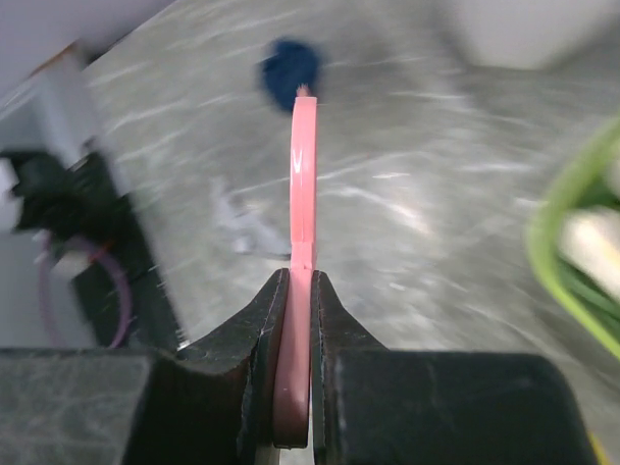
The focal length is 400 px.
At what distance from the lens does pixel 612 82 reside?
0.416 meters

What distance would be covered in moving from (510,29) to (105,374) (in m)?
0.447

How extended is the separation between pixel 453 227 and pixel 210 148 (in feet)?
1.059

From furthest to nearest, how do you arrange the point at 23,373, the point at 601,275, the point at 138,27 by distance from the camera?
the point at 138,27 > the point at 601,275 > the point at 23,373

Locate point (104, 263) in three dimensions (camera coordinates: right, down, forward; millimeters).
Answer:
(-276, 42, 540)

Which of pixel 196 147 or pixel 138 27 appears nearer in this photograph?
pixel 196 147

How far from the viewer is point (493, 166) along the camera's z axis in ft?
1.422

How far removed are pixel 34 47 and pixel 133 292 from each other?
1.354ft

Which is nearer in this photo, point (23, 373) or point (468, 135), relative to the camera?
point (23, 373)

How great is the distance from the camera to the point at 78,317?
1.767ft

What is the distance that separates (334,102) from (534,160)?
0.238 metres

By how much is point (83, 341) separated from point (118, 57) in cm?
41.6

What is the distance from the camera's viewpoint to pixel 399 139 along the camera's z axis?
0.467 meters

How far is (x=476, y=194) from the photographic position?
1.421 feet

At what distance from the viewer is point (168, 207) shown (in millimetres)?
535

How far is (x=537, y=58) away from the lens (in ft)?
1.351

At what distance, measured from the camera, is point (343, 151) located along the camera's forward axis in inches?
19.02

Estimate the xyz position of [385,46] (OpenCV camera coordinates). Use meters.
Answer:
(0.094, -0.230, 0.492)

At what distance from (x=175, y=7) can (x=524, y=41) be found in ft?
1.586

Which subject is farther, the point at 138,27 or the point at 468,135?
the point at 138,27

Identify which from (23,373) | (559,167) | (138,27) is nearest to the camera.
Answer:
(23,373)

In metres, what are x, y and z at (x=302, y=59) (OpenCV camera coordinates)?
(-0.010, -0.220, 0.510)

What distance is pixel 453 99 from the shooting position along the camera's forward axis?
45.8 cm
